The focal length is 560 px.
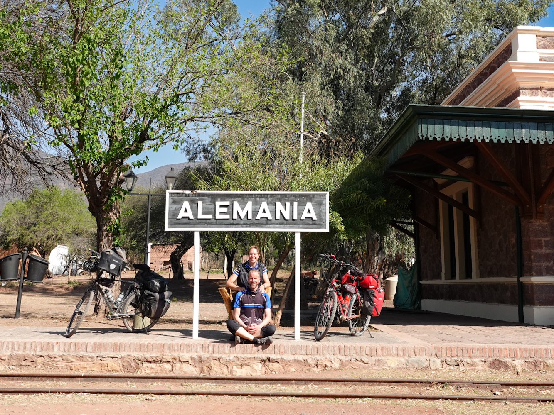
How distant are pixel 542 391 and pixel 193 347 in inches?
158

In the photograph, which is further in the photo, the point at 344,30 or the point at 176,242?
the point at 176,242

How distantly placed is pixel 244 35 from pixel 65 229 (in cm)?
3331

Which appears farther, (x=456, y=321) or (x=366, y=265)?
(x=366, y=265)

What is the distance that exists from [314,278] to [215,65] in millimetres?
14399

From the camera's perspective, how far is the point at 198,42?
12153 mm

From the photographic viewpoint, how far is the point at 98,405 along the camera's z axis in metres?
5.40

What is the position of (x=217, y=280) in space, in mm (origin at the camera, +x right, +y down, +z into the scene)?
(-3919, 4815, 37204)

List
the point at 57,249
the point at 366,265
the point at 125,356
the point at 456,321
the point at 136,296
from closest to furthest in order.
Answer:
the point at 125,356
the point at 136,296
the point at 456,321
the point at 366,265
the point at 57,249

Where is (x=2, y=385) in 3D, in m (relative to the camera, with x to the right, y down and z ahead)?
(-2.97, 1.93, 6.14)

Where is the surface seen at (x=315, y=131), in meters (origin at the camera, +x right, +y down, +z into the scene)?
(1.47, -2.93, 21.63)

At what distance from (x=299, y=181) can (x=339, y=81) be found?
47.7 feet

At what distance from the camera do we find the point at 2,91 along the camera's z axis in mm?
11102

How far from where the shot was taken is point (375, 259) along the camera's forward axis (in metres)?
24.0

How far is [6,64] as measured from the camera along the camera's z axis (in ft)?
39.4

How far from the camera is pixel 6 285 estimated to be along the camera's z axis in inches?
1287

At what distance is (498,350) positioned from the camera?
6.94 metres

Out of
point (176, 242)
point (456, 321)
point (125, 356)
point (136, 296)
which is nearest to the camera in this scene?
point (125, 356)

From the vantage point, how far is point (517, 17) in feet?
81.7

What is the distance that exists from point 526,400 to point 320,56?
20.2 m

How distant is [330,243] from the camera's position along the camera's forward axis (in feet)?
65.1

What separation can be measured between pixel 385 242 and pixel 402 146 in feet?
46.5
